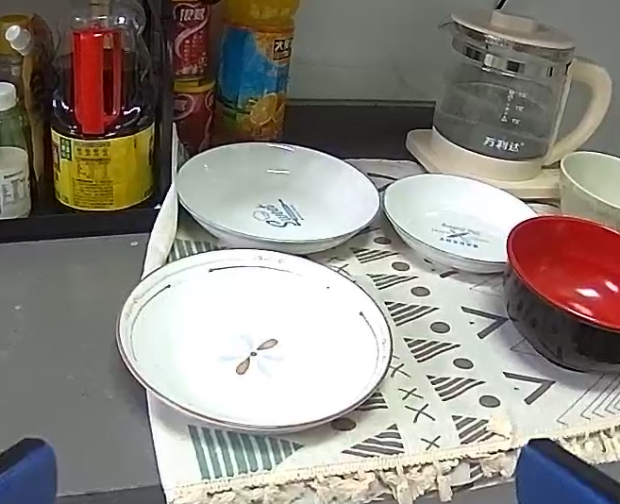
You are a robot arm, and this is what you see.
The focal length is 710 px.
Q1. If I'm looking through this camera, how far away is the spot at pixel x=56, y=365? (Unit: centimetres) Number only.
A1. 49.1

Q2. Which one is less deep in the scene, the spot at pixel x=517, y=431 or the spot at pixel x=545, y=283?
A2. spot at pixel x=517, y=431

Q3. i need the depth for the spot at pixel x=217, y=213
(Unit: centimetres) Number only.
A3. 67.3

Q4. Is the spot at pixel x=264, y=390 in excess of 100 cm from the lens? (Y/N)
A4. N

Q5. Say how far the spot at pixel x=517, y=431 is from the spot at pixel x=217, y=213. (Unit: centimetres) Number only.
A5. 34.7

